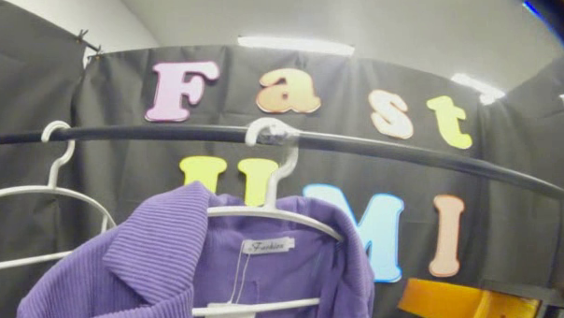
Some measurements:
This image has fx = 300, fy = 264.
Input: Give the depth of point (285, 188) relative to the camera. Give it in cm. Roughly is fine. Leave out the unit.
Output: 98
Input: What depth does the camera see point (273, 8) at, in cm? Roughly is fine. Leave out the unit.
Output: 245
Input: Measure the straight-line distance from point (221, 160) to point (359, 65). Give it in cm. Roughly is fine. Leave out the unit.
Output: 77
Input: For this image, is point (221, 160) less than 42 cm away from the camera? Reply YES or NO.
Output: NO
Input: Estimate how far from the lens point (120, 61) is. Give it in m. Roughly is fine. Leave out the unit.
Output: 1.17
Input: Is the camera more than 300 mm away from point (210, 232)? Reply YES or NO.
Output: NO
